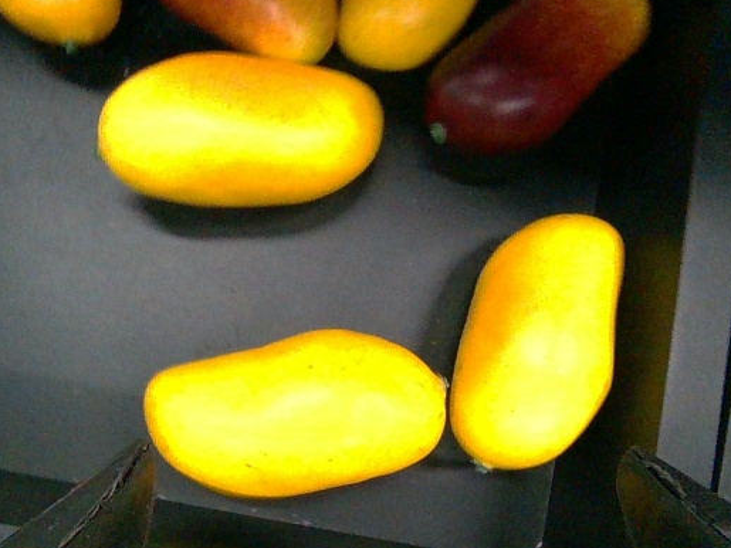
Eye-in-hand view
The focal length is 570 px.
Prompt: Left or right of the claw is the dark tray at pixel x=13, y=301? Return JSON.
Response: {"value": "left"}

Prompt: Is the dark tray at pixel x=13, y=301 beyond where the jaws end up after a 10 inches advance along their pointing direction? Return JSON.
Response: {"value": false}

